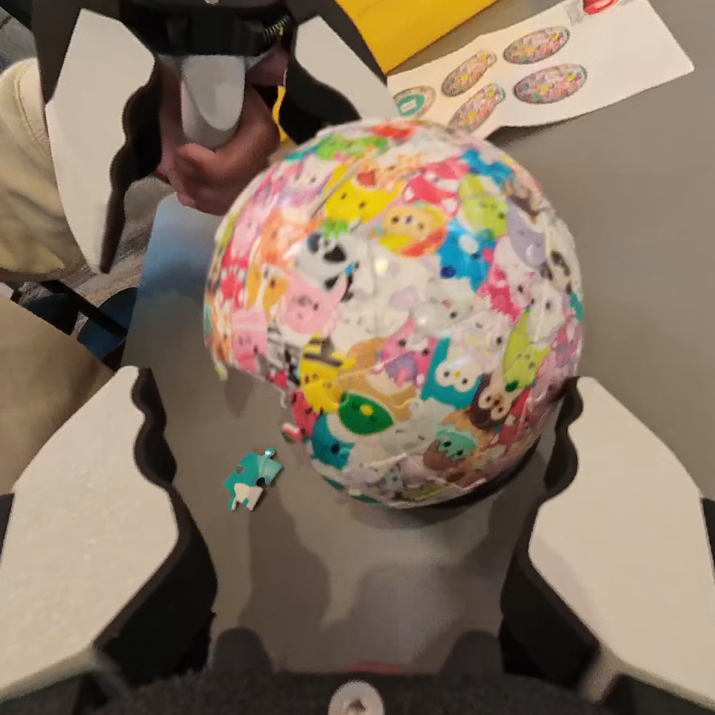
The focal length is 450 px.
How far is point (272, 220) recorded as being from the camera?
118 mm

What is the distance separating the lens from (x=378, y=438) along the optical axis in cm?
11.2

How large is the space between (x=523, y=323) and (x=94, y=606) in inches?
3.99

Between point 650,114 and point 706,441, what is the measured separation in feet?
0.656

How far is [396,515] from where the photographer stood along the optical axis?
0.200 meters

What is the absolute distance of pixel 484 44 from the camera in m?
0.389

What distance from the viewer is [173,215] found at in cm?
50.0

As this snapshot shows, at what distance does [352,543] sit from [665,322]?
0.168 metres

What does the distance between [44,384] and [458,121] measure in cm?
35.2

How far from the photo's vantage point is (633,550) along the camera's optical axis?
0.069m

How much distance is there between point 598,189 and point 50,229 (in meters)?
0.365

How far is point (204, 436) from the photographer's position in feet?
0.940

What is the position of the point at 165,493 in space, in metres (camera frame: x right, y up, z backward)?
(-0.034, -0.024, -0.078)

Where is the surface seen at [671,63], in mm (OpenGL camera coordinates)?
(185, 171, -283)

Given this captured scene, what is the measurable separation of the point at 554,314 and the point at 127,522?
0.106 m

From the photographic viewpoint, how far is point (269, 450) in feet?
0.824

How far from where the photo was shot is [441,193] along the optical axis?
0.111m

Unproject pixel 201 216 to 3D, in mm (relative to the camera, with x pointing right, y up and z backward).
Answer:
(-156, 138, -468)
